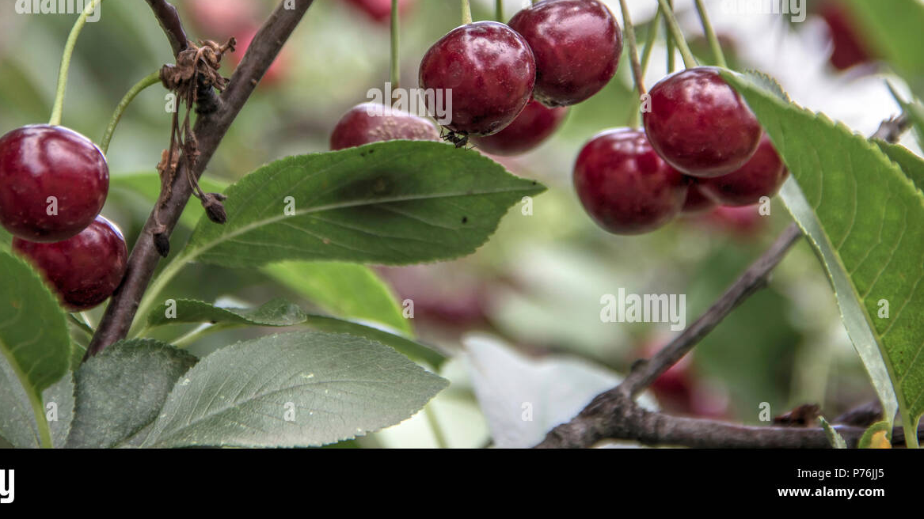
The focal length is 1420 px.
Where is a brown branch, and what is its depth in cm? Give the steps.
Location: (646, 372)
Edges: (587, 446), (909, 119)
Apparent size = √((909 - 587)² + (446 - 119)²) = 459 px
Physical size ≈ 7.8 cm
Distance = focal length × physical size / apparent size = 1420 × 7.8 / 459 = 24.1 cm
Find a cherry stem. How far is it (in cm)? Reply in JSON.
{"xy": [625, 29], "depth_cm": 25.0}
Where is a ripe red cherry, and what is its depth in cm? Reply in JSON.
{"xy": [45, 182], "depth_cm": 21.3}
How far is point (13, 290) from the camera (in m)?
0.201
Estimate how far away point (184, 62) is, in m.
0.219
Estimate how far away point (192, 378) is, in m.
0.213
